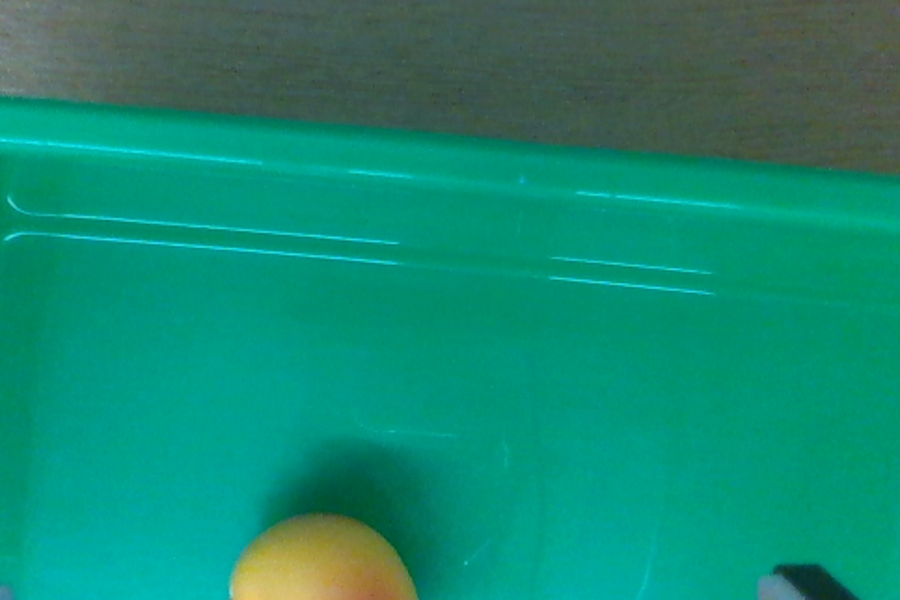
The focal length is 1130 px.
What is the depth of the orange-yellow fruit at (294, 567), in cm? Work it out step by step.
True span: about 5.0 cm
Edge pixels: (235, 567), (403, 567)
Span in pixels = 403 - 235 = 168 px
Distance = focal length * true span / span in pixels = 1130 * 5.0 / 168 = 33.6 cm
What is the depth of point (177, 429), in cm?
37.4
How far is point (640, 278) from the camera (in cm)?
37.1
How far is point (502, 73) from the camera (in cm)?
38.1
